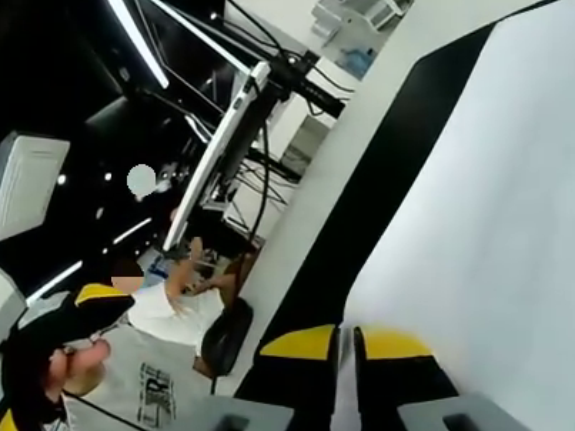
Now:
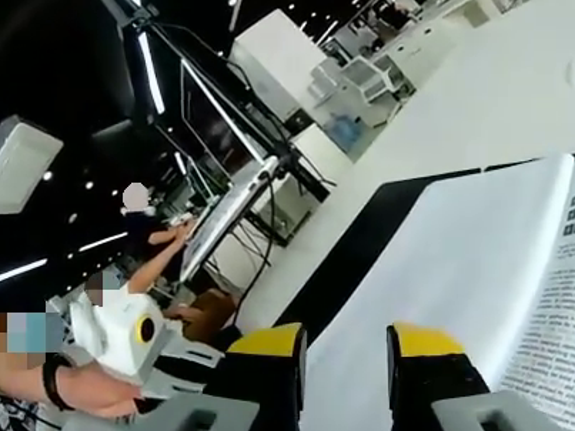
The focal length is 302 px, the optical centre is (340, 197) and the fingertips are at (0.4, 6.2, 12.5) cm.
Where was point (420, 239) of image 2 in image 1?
[498, 95]
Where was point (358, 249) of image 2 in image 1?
[399, 147]
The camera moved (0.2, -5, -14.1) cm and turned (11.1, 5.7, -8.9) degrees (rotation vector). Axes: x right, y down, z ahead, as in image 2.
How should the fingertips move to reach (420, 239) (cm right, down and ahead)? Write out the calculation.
Same point in image 1: (498, 95)
Lens distortion: too large to triangulate
Depth ≈ 27.0 cm
Right of the camera ≈ 7.3 cm
Down from the camera ≈ 3.9 cm
From the fingertips = (right, down, depth) − fingertips = (7.3, 3.9, 27.0) − (0.4, 6.2, 12.5) = (6.9, -2.3, 14.5) cm
Between the fingers? no
